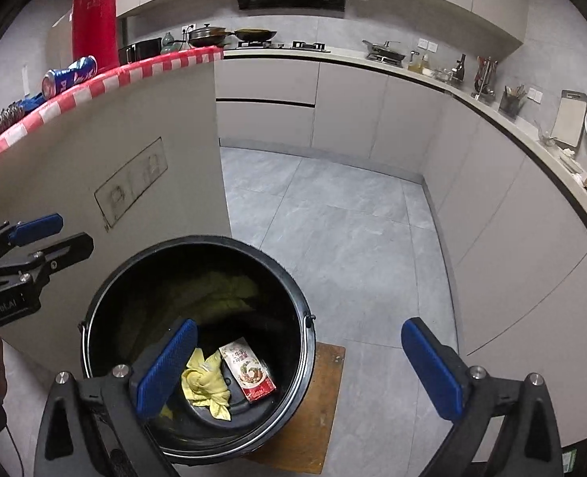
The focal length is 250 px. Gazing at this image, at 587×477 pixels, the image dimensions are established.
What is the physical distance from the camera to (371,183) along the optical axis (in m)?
1.595

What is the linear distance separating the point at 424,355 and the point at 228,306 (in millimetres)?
308

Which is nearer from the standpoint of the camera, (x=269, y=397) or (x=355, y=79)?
(x=269, y=397)

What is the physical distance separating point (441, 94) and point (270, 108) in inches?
45.98

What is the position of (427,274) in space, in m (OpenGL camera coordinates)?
(0.676, -0.176, -1.092)

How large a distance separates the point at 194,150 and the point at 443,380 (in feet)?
2.019

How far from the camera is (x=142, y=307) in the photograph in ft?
0.879

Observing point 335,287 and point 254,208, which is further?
point 254,208

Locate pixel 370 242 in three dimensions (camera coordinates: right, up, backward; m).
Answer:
(0.394, -0.021, -1.214)

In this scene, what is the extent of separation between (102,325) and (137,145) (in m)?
0.306

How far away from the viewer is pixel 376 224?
51.64 inches

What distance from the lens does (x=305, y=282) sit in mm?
1033

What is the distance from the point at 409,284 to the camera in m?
1.048

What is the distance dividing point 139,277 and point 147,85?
32.6 cm

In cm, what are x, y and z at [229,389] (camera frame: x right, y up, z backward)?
(-11.2, -25.6, -35.0)

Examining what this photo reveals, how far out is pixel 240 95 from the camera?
150.8 cm

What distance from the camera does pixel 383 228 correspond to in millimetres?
1298

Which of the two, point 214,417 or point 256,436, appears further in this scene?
point 214,417

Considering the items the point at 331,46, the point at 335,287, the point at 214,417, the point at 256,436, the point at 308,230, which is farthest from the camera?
the point at 331,46

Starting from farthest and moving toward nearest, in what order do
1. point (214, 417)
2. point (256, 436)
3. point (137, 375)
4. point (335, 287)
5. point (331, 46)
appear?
point (331, 46) > point (335, 287) > point (214, 417) > point (256, 436) > point (137, 375)

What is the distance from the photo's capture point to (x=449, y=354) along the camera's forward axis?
71mm

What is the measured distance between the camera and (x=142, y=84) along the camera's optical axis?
0.296m

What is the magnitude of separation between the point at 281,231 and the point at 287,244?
9.5 centimetres
